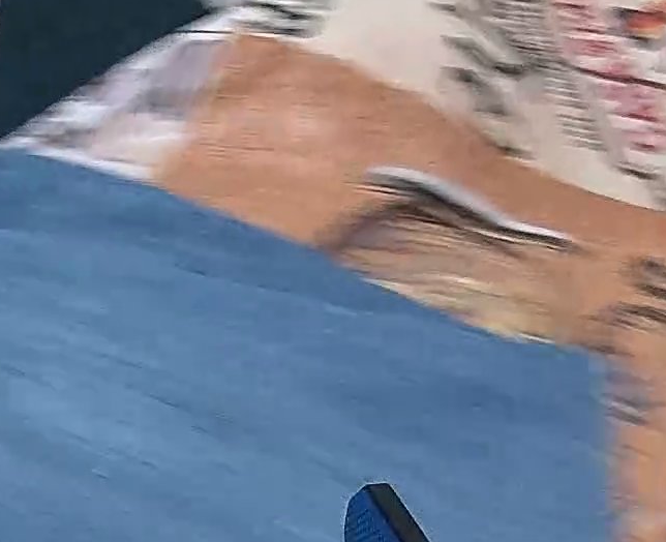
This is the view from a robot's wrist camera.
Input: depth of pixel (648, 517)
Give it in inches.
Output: 8.5 in
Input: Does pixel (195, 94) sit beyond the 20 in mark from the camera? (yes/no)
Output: No
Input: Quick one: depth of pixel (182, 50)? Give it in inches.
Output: 13.4 in
